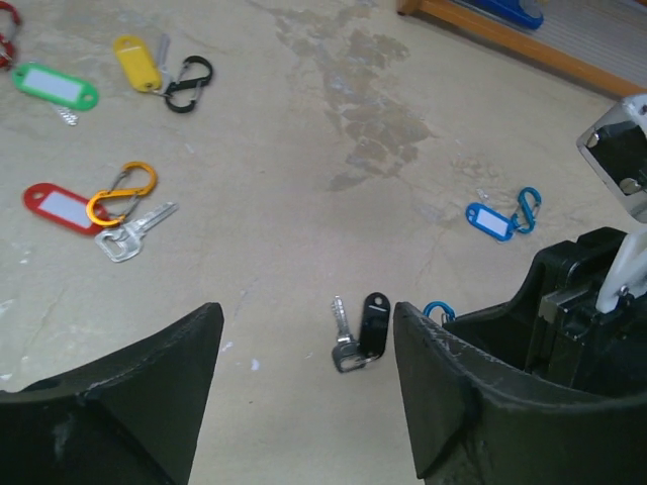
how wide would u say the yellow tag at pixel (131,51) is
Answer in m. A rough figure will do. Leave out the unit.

0.02

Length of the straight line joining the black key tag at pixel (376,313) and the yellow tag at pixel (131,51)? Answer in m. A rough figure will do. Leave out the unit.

0.26

